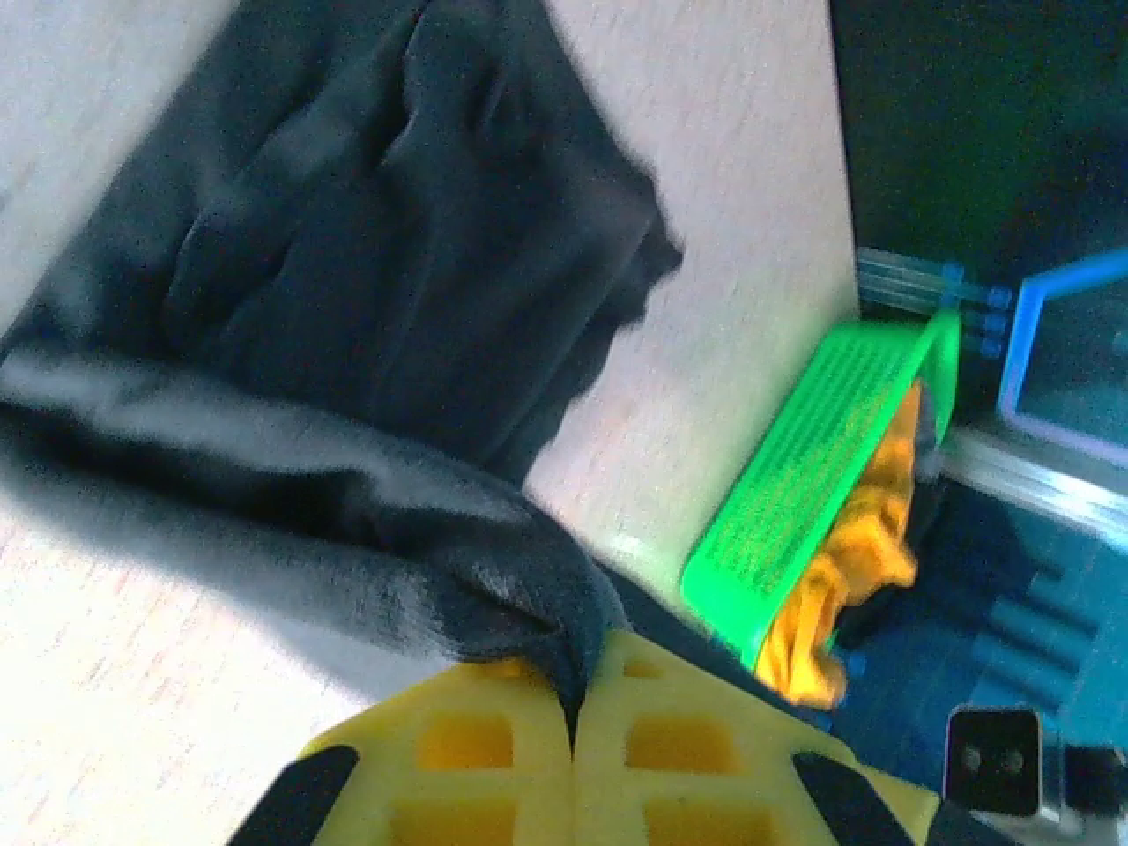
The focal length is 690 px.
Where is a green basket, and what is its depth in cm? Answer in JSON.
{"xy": [785, 501], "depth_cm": 57.8}
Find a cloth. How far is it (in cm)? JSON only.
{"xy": [864, 556], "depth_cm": 53.2}
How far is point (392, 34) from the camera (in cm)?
22.7
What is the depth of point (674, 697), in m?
0.072
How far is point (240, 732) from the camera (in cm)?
31.0
